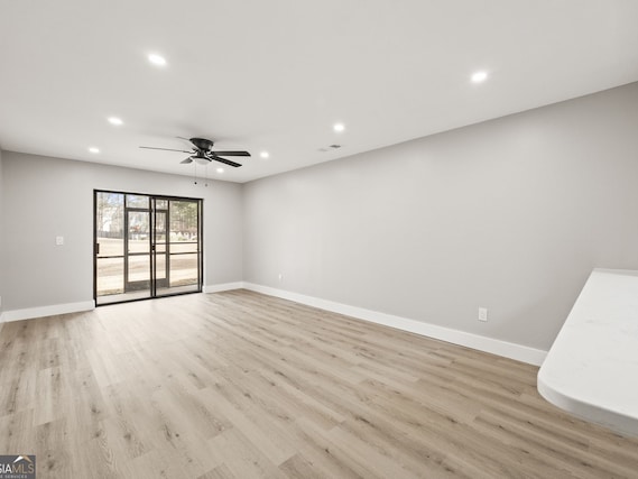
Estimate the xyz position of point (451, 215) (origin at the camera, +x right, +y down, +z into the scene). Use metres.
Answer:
(1.61, -0.29, 3.62)

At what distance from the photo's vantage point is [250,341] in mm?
3709

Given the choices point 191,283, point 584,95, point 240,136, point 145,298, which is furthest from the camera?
point 191,283

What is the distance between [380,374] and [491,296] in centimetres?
155

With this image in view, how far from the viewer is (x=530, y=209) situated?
3.05 metres

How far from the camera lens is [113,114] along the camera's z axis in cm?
324

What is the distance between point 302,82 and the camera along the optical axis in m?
2.56

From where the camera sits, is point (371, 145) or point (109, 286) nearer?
point (371, 145)

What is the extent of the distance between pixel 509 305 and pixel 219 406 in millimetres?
2986

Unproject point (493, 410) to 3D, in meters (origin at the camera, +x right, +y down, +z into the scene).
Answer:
(1.32, 1.28, 2.24)

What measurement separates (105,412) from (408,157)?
13.4 ft

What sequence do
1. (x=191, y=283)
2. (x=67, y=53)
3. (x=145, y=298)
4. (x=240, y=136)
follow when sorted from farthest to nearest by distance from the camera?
(x=191, y=283)
(x=145, y=298)
(x=240, y=136)
(x=67, y=53)

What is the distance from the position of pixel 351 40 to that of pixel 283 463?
2678 mm

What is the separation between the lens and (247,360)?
3151 mm

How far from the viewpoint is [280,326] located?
4.27 m

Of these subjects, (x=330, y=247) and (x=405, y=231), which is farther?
(x=330, y=247)

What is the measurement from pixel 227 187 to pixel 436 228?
5037 mm

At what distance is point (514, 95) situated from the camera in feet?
9.01

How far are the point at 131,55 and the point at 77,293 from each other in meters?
4.67

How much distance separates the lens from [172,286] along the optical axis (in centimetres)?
701

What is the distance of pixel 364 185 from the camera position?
459cm

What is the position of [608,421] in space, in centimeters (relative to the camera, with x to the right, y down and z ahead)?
(55, 35, 56)

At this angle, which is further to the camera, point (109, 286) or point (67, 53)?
point (109, 286)
